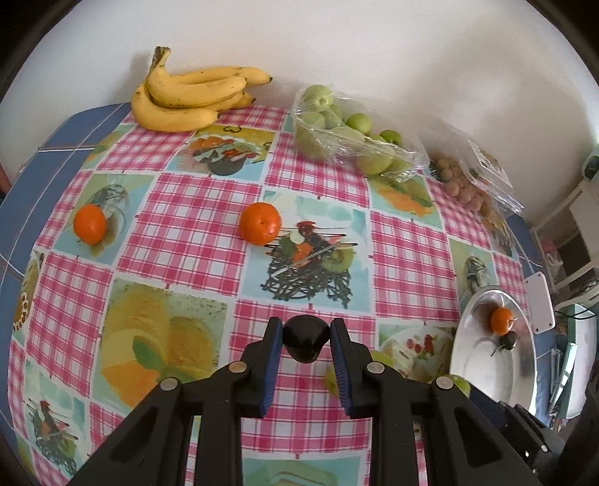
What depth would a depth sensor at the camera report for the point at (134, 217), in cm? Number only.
18.7

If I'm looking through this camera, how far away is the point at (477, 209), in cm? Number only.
32.5

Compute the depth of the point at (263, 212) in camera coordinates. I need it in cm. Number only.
18.6

